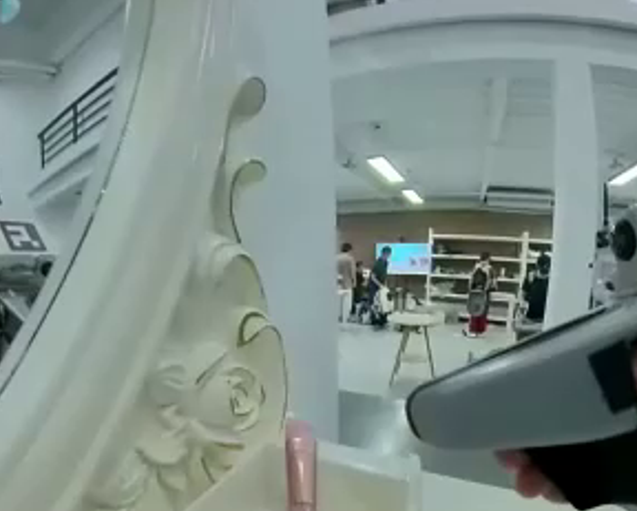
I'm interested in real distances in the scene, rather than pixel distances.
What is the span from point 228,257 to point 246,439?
12.0 centimetres

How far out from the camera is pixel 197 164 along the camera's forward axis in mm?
195

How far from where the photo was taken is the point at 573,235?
1.805 meters

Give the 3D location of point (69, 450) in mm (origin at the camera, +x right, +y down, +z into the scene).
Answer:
(-104, 73, 100)

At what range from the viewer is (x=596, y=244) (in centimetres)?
173.9

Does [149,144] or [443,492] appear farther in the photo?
[443,492]

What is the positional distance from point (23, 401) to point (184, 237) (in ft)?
0.373

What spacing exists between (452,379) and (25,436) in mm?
164

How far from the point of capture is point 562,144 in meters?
1.853

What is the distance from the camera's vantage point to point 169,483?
0.154 m

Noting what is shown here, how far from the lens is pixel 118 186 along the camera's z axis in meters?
0.165

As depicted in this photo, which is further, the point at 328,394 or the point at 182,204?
the point at 328,394

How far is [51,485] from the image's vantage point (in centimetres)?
8.8

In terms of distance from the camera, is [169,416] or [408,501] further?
[169,416]

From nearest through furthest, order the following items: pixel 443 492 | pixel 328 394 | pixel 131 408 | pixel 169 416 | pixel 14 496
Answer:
pixel 14 496, pixel 131 408, pixel 169 416, pixel 443 492, pixel 328 394

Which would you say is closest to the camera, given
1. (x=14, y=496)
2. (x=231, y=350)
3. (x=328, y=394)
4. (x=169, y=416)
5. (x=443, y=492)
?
(x=14, y=496)

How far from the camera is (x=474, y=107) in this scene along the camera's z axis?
9.820ft

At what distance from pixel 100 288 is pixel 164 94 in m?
0.123

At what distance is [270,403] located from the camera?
25.1cm

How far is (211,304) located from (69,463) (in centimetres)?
12.4

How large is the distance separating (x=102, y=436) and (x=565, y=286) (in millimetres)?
2340

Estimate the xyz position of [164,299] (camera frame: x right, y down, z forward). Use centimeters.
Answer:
(-7.9, 1.9, 16.2)

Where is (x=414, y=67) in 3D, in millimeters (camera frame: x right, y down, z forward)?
(633, -1288, 2256)
